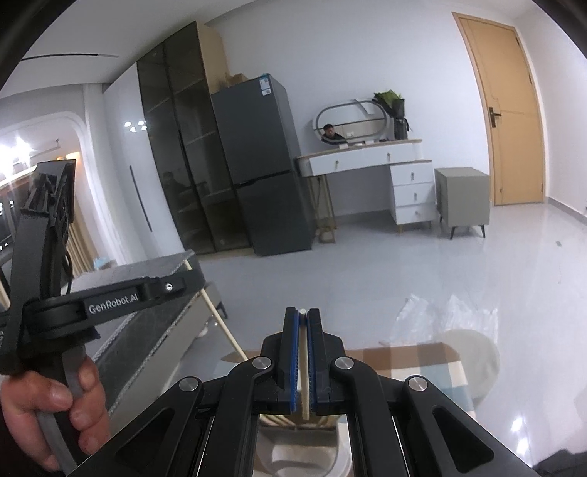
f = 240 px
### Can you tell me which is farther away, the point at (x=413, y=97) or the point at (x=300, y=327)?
The point at (x=413, y=97)

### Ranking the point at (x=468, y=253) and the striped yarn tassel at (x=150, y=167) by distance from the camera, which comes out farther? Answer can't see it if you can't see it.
can't see it

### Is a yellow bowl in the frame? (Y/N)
N

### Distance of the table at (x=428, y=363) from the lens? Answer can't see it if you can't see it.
0.38 metres

